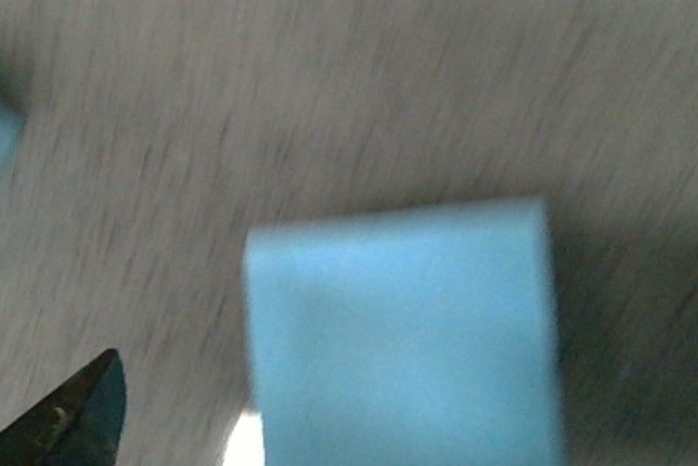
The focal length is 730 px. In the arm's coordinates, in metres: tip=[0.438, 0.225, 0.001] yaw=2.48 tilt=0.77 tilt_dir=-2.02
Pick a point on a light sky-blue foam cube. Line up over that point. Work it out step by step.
Light sky-blue foam cube: at (404, 326)
Going straight down, the gripper lands at: (424, 370)
Gap right in the picture ≈ -0.004 m
Gap up in the picture ≈ 0.008 m
Picture right, in the arm's axes = (cos(yaw), sin(yaw)) = (cos(2.48), sin(2.48)) = (-0.789, 0.614)
Picture up, in the arm's axes = (-sin(yaw), cos(yaw)) = (-0.614, -0.789)
Move = gap right × picture right + gap up × picture up = -0.004 × (-0.789, 0.614) + 0.008 × (-0.614, -0.789) = (-0.002, -0.009) m
Goal = tip + move = (0.438, 0.225) + (-0.002, -0.009) = (0.436, 0.216) m
Length of the move = √((-0.002)² + (-0.009)²) = 0.009 m
Lined up before the move (within 0.02 m)? 0.009 < 0.02, so yes
